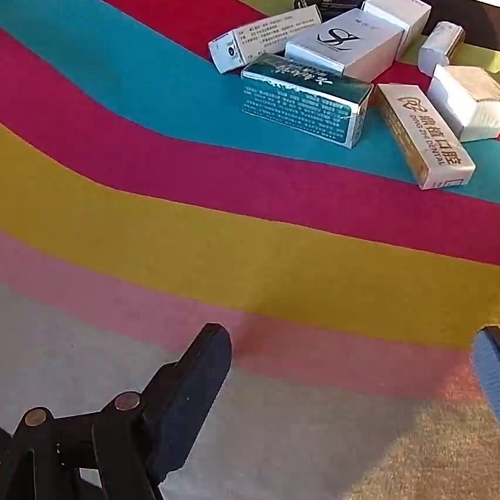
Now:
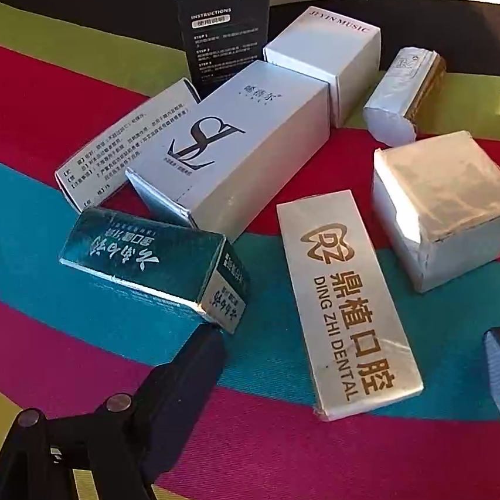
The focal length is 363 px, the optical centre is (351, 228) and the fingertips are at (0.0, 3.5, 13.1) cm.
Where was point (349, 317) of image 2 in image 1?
[432, 133]
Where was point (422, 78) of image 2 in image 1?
[455, 38]
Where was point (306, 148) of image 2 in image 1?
[385, 64]
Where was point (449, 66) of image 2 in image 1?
[465, 37]
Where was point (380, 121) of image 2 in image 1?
[429, 57]
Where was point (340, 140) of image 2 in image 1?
[399, 67]
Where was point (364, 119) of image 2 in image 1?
[417, 56]
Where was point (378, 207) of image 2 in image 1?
[433, 96]
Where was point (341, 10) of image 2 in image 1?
out of view
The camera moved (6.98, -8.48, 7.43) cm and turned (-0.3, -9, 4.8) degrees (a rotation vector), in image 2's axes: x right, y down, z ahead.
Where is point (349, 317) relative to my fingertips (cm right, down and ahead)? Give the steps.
Same point in image 1: (432, 133)
Lens distortion: small
With the camera's turn undone = (432, 133) rotated by (0.3, 9, -4.8) degrees = (486, 117)
Disparity in y = 117 − 317 = -200 px
Pixels from centre = 117 − 228 = -111 px
Depth = (focal length × move down − pixels from centre × move ahead) / disparity = (363 × (-8.48) − (-111) × 7.43) / (-200) = (-3078.24 − (-824.73)) / (-200) = -2253.51 / (-200) = 11.3 cm
Right of the camera = (x − centre x) × depth / focal length = (349 − 351) × 11.3 / 363 = -0.1 cm
Down from the camera = (y − centre y) × depth / focal length = (317 − 228) × 11.3 / 363 = 2.8 cm
From the fingertips = (right, down, depth) − fingertips = (-0.1, 2.8, 11.3) − (0.0, 3.5, 13.1) = (-0.1, -0.7, -1.8) cm
Between the fingers? maybe
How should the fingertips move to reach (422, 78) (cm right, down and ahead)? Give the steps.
Same point in image 1: (455, 38)
Lens distortion: too large to triangulate
Depth ≈ 15.0 cm
Right of the camera ≈ 3.2 cm
Down from the camera ≈ -6.7 cm
From the fingertips = (right, down, depth) − fingertips = (3.2, -6.7, 15.0) − (0.0, 3.5, 13.1) = (3.2, -10.2, 1.9) cm
Between the fingers? no
